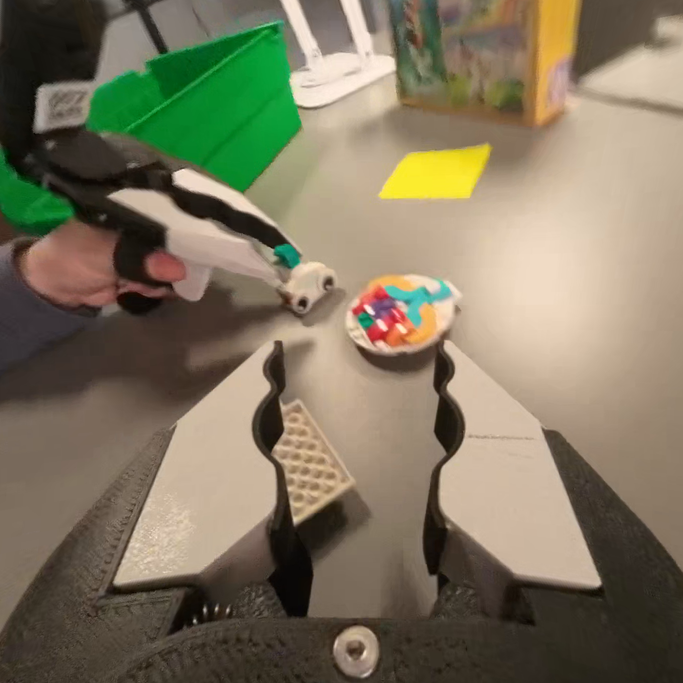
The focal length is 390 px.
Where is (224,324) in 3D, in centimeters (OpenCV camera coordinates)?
(-8.3, -1.0, 29.1)

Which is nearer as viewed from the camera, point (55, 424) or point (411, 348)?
point (411, 348)

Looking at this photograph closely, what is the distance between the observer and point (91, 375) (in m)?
0.292

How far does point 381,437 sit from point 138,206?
19.2 centimetres

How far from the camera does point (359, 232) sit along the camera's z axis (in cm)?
32.7

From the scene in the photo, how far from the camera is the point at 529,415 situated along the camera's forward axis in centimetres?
9.3

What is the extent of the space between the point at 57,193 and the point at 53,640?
0.255 metres

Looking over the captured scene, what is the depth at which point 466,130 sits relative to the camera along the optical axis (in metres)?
0.399

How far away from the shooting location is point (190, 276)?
266 mm

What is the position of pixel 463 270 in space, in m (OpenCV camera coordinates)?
(0.081, -0.044, 0.258)

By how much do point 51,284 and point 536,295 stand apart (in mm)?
324

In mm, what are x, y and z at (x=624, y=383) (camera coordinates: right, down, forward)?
(130, 20, 172)

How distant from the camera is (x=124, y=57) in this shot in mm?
2435

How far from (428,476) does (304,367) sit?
4.02 inches

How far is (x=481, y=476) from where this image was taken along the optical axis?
76mm

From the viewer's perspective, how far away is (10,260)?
0.294 m

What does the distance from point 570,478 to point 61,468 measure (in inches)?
10.62

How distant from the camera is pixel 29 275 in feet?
0.964
